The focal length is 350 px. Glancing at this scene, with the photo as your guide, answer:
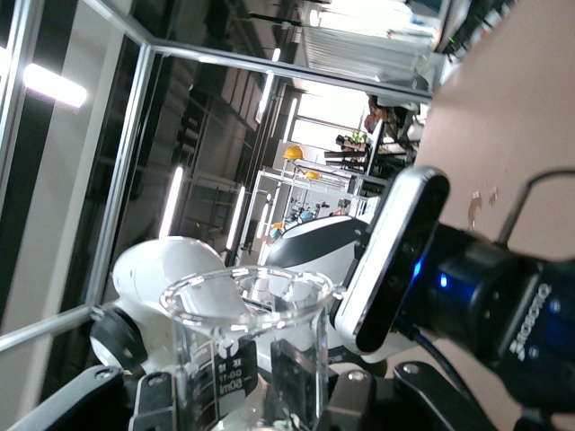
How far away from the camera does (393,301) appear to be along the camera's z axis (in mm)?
148

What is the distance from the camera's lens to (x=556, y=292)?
0.413 feet

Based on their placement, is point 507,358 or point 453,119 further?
point 453,119

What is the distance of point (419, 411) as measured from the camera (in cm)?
9.3

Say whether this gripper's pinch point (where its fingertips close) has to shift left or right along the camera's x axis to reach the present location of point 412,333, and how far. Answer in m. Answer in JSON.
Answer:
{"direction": "right", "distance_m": 0.069}

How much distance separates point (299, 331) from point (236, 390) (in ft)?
0.077

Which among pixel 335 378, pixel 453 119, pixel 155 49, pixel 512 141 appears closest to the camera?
pixel 335 378

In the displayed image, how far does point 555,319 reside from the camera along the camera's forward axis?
0.125m

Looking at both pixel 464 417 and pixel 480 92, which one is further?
pixel 480 92

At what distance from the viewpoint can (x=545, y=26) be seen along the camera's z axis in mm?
564

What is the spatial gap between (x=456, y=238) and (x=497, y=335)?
0.042 metres

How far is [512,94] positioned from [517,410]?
1.691 feet

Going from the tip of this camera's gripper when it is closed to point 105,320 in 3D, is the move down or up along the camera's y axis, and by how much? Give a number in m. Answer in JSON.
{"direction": "down", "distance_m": 0.084}

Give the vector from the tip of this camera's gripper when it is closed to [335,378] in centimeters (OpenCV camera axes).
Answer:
(2.6, -0.8, -5.3)

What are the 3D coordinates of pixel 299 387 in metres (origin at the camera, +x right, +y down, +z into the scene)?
(0.003, 0.049, 0.100)

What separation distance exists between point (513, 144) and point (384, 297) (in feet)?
1.823

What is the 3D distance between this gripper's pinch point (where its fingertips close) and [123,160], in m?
1.452

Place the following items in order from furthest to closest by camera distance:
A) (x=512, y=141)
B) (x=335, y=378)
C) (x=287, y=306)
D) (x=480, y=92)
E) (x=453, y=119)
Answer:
(x=453, y=119) → (x=480, y=92) → (x=512, y=141) → (x=287, y=306) → (x=335, y=378)

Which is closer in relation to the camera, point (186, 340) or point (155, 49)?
point (186, 340)

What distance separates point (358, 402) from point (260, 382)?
2.7 cm

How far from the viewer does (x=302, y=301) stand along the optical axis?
12.7cm

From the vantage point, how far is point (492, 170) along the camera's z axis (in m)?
0.617

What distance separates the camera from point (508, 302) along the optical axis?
0.135 metres

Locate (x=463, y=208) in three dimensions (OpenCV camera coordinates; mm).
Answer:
(355, -17, 708)

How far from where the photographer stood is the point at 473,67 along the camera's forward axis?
877 millimetres

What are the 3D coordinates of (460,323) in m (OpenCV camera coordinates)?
(0.068, 0.043, 0.138)

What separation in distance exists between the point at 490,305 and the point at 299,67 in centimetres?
136.4
